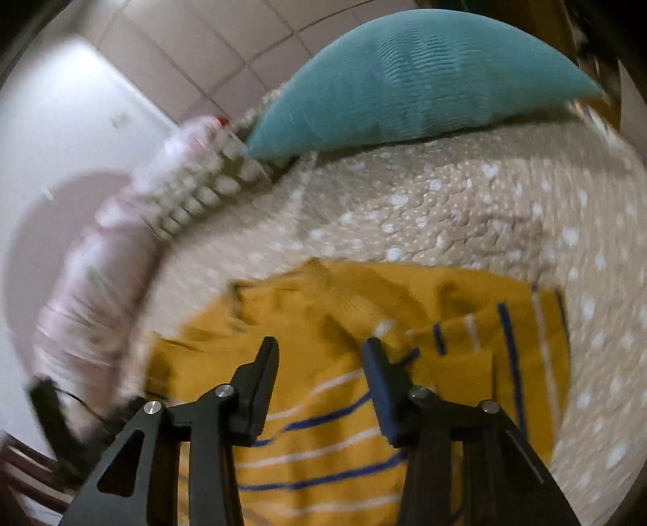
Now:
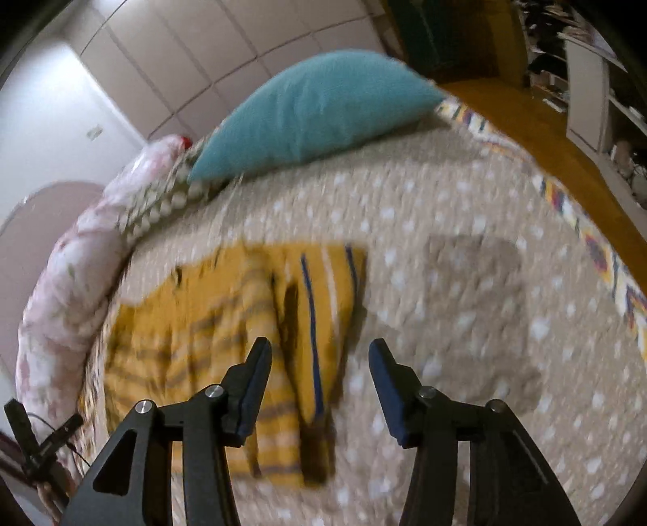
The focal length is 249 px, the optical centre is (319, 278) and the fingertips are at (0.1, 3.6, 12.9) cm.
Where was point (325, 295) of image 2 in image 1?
[539, 371]
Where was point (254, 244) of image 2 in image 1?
[369, 255]
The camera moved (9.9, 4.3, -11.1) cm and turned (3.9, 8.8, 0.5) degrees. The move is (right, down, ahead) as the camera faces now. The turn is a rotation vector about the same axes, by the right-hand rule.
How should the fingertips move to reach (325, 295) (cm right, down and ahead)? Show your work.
Same point in image 1: (539, 371)
Lens distortion: too large to triangulate
Depth ≈ 21.1 cm
Right of the camera = (x − centre x) × depth / focal length = (325 − 319) × 21.1 / 249 = 0.5 cm
Down from the camera = (y − centre y) × depth / focal length = (295 − 278) × 21.1 / 249 = 1.4 cm
From the fingertips = (right, down, depth) − fingertips = (0.5, 1.4, 21.1) − (0.1, 3.6, 12.9) = (0.4, -2.2, 8.2) cm
If I closed now, would that point be between the fingertips? no
